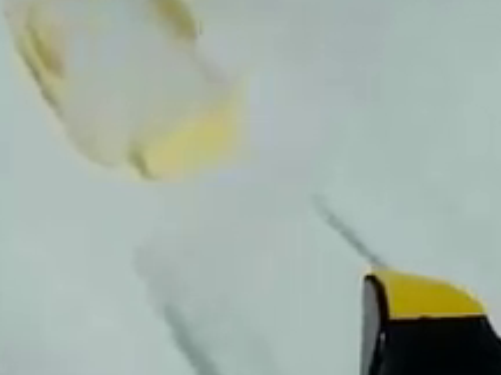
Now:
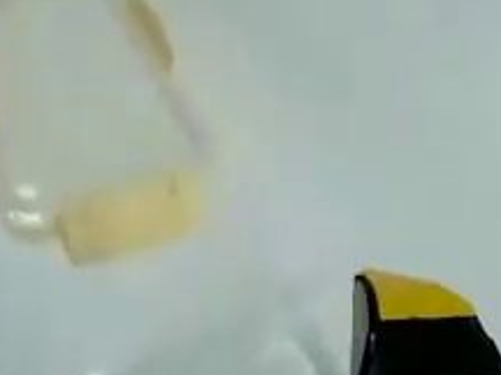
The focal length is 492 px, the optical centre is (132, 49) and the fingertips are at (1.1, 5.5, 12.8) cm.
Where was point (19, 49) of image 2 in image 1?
[69, 37]
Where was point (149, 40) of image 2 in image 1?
[174, 20]
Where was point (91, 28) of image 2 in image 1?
[128, 16]
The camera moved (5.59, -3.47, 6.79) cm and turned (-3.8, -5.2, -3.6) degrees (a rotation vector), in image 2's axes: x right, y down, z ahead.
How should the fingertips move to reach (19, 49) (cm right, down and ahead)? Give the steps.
Same point in image 1: (69, 37)
Lens distortion: small
Corrected for the turn = (69, 37) rotated by (3.8, 5.2, 3.6) degrees = (116, 2)
Disparity in x = 116 - 19 = 97 px
Pixels from centre = 116 - 132 = -16 px
Depth = (focal length * move right - pixels from centre * move ahead) / disparity = (492 * 5.59 - (-16) * 6.79) / 97 = (2750.28 - (-108.64)) / 97 = 2858.92 / 97 = 29.5 cm
Right of the camera = (x - centre x) * depth / focal length = (19 - 132) * 29.5 / 492 = -6.8 cm
Down from the camera = (y - centre y) * depth / focal length = (49 - 49) * 29.5 / 492 = 0.0 cm
From the fingertips = (right, down, depth) - fingertips = (-6.8, 0.0, 29.5) - (1.1, 5.5, 12.8) = (-7.9, -5.5, 16.7) cm
Would the fingertips close on that exact spot? no
